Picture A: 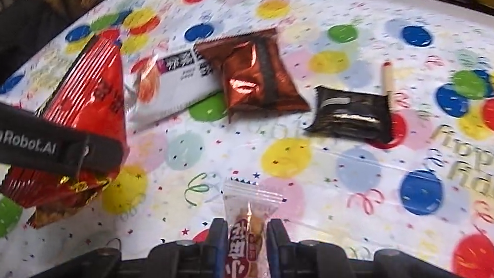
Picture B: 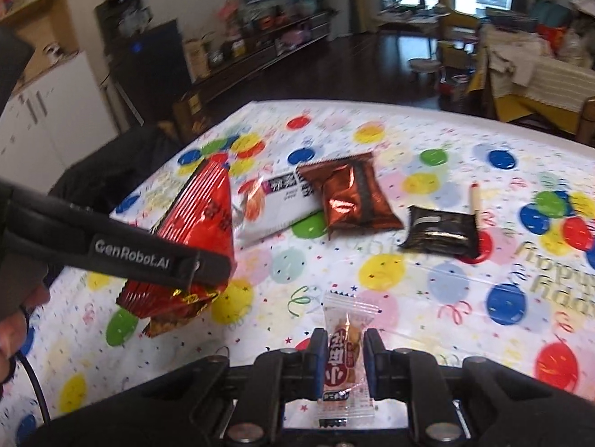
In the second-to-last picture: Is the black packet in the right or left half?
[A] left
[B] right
B
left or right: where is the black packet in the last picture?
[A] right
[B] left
A
